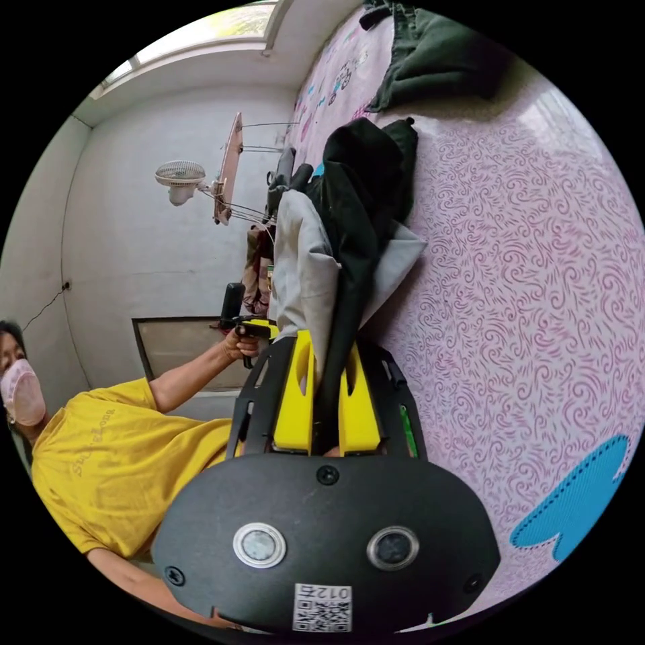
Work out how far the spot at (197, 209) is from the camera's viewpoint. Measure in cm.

104.1 centimeters

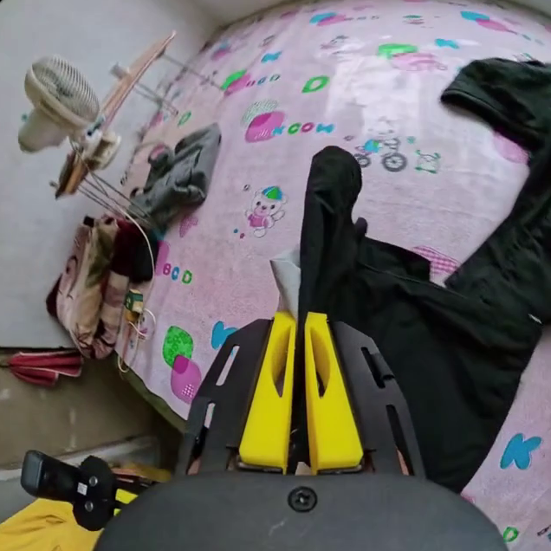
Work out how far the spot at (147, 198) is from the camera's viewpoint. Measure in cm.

72.2 centimeters

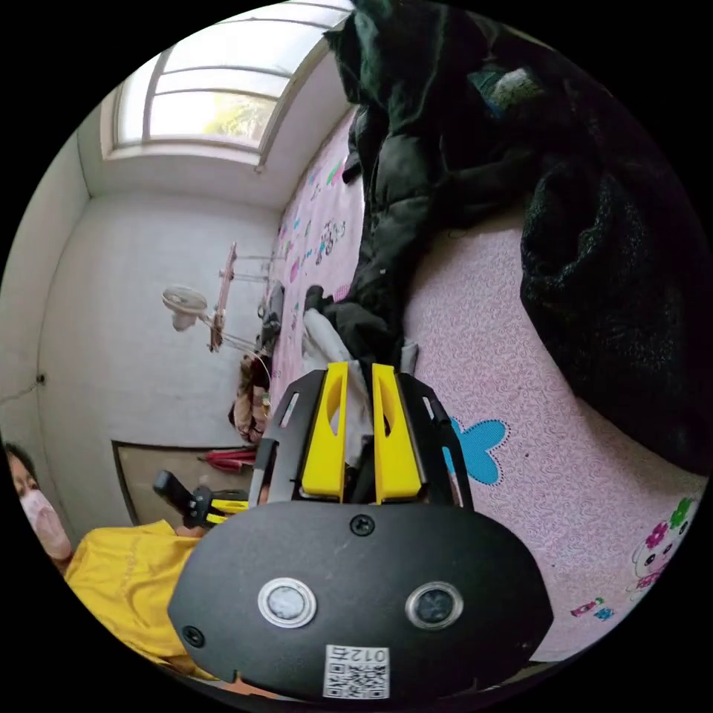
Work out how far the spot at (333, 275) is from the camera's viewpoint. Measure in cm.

47.3 centimeters

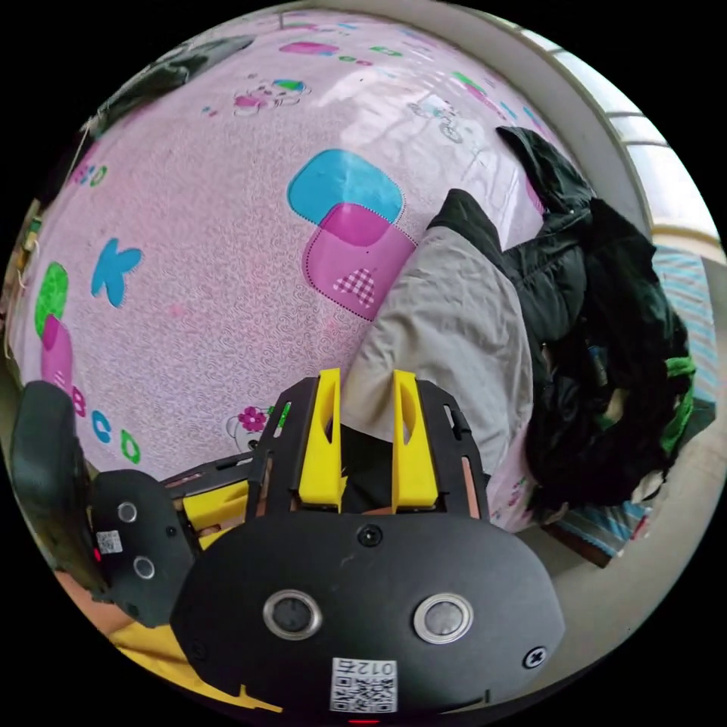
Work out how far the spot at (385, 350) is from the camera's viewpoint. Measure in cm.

16.7 centimeters

